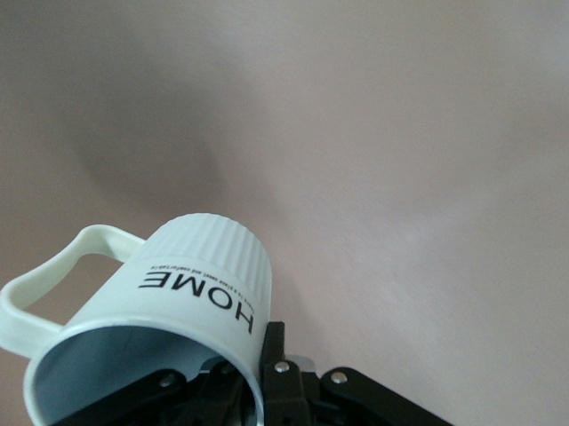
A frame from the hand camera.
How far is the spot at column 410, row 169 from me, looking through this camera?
around 12 in
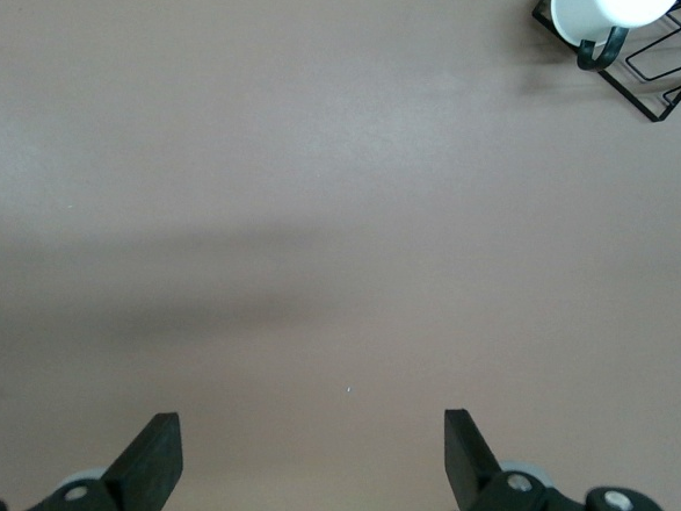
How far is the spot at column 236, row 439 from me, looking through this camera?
around 25 in
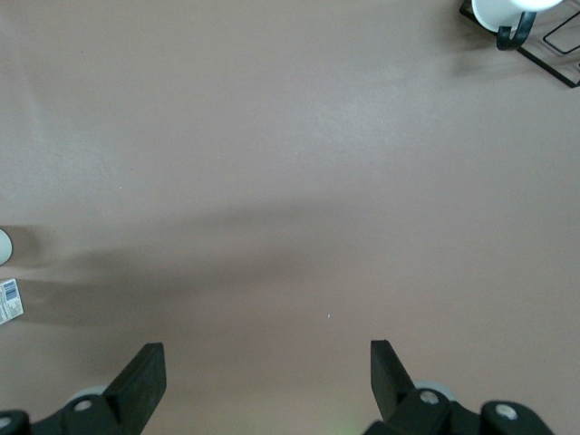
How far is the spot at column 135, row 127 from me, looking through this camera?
around 24 in
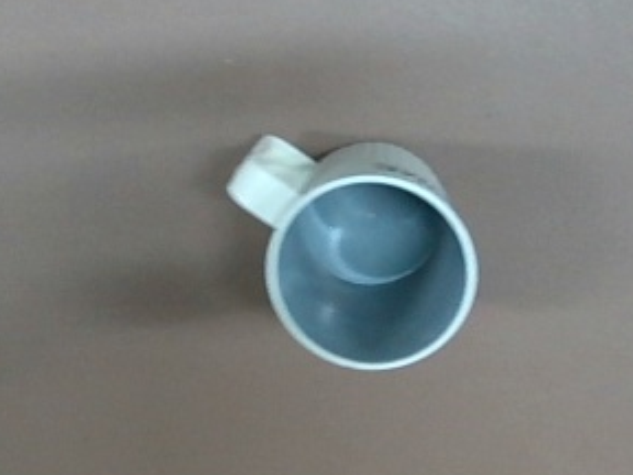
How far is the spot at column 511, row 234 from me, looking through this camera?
around 17 in
